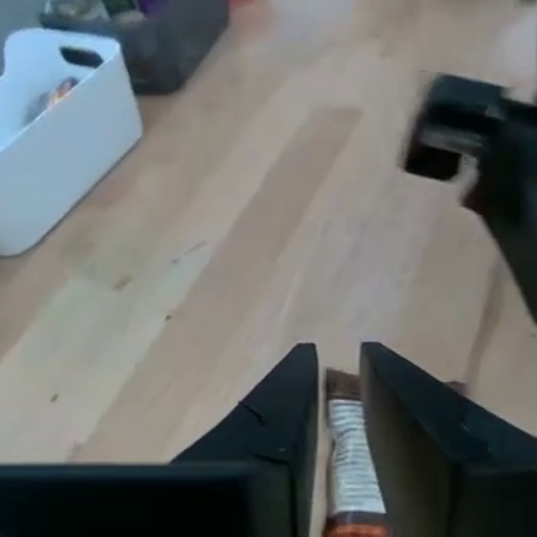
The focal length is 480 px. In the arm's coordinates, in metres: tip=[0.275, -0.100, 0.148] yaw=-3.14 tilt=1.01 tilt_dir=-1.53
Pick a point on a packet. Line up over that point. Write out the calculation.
Packet: pixel (348, 457)
Where the gripper would land: (333, 507)
Offset right in the image ≈ 0.008 m
Offset up in the image ≈ 0.024 m
Image right, in the arm's axes = (cos(yaw), sin(yaw)) = (cos(-3.14), sin(-3.14)) = (-1.000, -0.002)
Image up, in the arm's axes = (-sin(yaw), cos(yaw)) = (0.002, -1.000)
Move = offset right * image right + offset up * image up = 0.008 * (-1.000, -0.002) + 0.024 * (0.002, -1.000) = (-0.008, -0.024) m
Goal = tip + move = (0.275, -0.100) + (-0.008, -0.024) = (0.267, -0.124) m
Distance to move = sqrt((-0.008)^2 + (-0.024)^2) = 0.025 m
Lined up before the move (within 0.02 m)? 0.025 >= 0.02, so no
